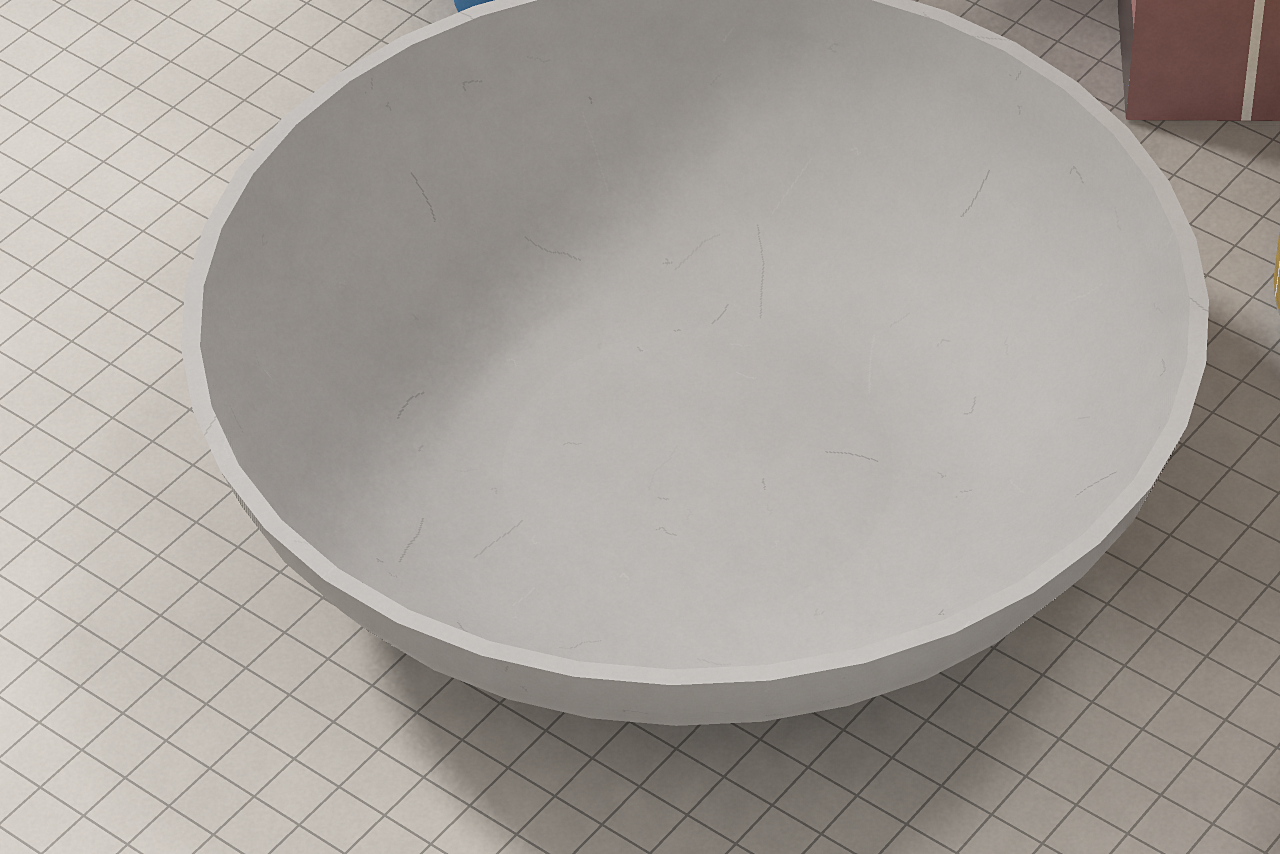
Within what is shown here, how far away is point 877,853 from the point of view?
1.904ft

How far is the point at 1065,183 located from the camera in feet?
2.098

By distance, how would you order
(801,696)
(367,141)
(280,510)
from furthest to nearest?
(367,141) → (280,510) → (801,696)

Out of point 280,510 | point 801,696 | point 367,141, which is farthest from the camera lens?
point 367,141

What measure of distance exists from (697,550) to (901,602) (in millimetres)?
35

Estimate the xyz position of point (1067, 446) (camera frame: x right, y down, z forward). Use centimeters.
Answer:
(7.0, 0.3, 61.8)

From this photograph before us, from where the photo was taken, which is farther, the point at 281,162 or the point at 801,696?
the point at 281,162

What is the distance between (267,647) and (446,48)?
11.2cm

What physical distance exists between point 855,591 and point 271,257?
0.113 meters

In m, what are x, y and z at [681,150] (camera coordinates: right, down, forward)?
(0.007, -0.049, 0.668)

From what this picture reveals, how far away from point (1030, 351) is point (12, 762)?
0.598 ft

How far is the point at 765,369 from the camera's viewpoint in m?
0.649

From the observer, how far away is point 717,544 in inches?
24.43

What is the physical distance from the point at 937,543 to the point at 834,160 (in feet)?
0.267

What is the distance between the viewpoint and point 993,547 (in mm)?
610

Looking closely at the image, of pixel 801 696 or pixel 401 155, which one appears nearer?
pixel 801 696

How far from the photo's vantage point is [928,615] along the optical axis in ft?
1.971

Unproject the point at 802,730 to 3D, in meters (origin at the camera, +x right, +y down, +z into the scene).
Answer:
(0.026, 0.048, 0.598)

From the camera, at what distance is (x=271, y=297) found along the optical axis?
24.78 inches

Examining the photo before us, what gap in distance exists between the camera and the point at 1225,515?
62.7cm

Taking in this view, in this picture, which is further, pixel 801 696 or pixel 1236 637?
pixel 1236 637

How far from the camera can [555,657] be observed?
0.551 m
